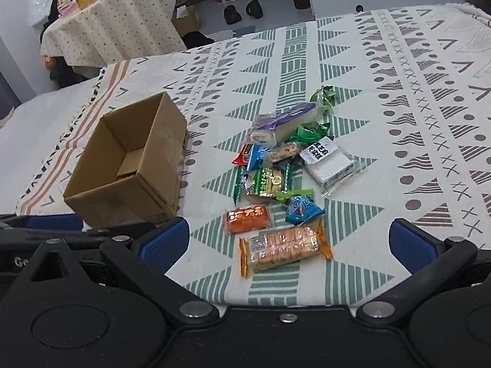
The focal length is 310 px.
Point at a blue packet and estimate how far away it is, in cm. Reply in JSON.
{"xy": [303, 209], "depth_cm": 35.3}
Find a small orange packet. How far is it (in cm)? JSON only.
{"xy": [241, 220], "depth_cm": 36.8}
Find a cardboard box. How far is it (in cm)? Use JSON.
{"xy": [102, 196], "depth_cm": 35.6}
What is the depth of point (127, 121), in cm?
51.3
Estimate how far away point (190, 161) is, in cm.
49.7
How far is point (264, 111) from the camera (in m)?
0.548
